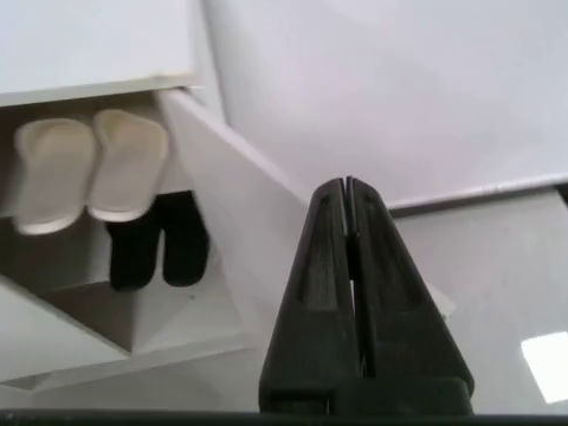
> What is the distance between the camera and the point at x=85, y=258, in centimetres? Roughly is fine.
It's 74cm away.
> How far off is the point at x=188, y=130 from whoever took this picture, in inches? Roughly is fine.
Roughly 13in.
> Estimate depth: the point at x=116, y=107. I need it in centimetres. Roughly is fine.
56cm.
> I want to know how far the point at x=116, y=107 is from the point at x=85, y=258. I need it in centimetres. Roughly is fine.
~32cm
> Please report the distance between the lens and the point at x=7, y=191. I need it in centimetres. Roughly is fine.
52cm from the camera.
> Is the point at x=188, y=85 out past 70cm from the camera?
No
